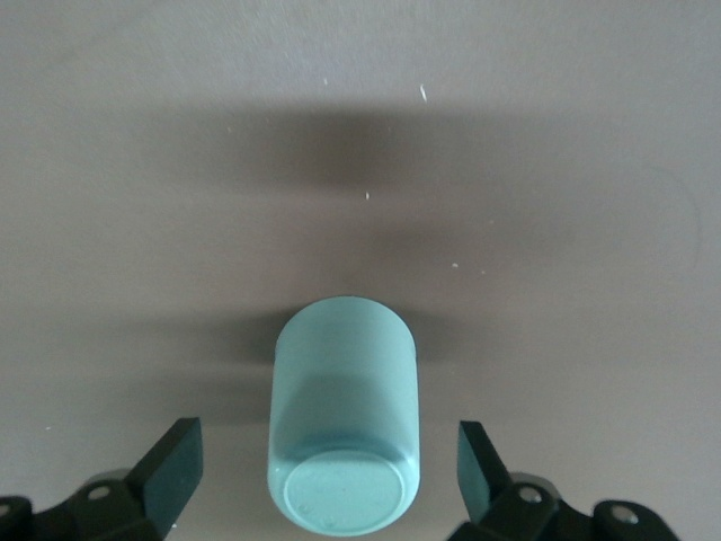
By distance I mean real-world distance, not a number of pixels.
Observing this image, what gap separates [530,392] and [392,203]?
0.442 ft

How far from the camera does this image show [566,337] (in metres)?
0.23

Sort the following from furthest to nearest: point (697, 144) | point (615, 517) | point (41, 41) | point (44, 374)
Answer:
point (44, 374), point (697, 144), point (41, 41), point (615, 517)

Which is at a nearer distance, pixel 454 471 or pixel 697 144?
pixel 697 144

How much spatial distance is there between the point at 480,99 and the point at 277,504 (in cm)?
17.5

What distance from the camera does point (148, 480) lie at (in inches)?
4.46

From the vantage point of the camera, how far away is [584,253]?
8.21 inches

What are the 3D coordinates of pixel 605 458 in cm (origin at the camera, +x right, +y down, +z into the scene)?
(14.9, 11.4, 26.5)

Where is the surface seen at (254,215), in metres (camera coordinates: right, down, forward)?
(-0.049, -0.025, 0.197)

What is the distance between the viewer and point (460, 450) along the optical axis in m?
0.14

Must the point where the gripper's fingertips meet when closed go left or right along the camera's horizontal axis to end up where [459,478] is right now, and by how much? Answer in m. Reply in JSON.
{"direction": "right", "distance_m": 0.043}

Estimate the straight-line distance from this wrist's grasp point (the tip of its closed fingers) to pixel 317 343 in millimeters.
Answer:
41

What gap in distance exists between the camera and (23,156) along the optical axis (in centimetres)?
18.4

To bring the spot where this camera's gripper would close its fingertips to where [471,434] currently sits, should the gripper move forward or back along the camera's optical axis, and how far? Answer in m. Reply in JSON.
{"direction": "back", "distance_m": 0.029}

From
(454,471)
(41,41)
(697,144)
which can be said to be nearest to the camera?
(41,41)

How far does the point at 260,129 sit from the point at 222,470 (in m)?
0.20

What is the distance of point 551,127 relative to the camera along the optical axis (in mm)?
184

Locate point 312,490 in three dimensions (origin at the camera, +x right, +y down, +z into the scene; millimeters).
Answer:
(-17, 75, 148)

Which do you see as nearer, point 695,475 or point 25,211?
point 25,211

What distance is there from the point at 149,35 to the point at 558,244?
0.642 ft

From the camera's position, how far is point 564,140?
0.19 metres

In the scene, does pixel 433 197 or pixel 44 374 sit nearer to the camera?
pixel 433 197

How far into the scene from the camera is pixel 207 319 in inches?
8.60

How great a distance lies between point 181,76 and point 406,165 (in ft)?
0.32

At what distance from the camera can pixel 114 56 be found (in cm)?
16.9

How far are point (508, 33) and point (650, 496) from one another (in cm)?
29.4

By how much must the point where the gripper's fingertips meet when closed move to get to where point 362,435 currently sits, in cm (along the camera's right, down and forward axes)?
(1.0, -0.5, -1.7)
